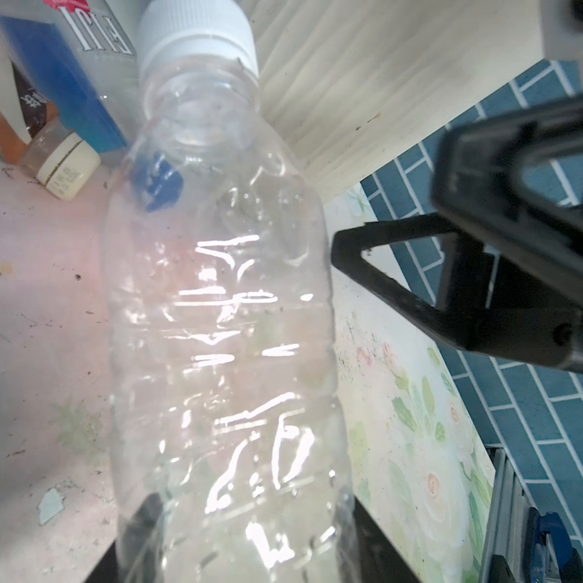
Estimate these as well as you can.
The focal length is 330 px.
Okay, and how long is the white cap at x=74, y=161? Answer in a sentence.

The real-world length of the white cap at x=74, y=161 comes to approximately 0.032 metres.

